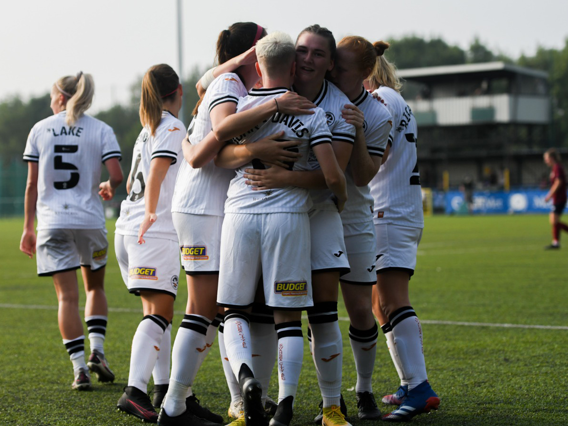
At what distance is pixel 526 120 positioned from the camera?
2072 inches

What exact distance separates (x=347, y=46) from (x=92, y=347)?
8.96ft

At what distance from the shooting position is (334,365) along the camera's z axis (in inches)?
145

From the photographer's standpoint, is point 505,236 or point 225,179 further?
point 505,236

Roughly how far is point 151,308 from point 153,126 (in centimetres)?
102

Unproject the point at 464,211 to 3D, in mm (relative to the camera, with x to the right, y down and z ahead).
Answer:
(9686, -90, 41914)

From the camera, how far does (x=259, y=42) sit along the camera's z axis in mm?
3494

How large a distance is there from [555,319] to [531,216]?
31.2 meters

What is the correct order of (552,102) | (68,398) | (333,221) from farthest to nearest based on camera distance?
(552,102) > (68,398) > (333,221)

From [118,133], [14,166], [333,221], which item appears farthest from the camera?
[118,133]

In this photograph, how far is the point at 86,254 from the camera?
519 cm

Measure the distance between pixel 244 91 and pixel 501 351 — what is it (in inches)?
123

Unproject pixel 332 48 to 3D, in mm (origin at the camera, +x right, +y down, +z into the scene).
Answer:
(224, -762, 3607)

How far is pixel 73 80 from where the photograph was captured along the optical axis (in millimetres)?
5278

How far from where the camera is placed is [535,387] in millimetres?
4598

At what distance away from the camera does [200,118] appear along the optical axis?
385cm

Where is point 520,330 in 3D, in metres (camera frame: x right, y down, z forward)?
(2.00, 1.00, 6.64)

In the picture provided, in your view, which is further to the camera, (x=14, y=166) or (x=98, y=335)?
(x=14, y=166)

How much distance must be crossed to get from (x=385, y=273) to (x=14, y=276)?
382 inches

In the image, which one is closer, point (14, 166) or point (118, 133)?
point (14, 166)

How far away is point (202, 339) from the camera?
382 cm

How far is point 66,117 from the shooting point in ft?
16.8

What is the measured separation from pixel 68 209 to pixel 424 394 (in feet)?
8.43
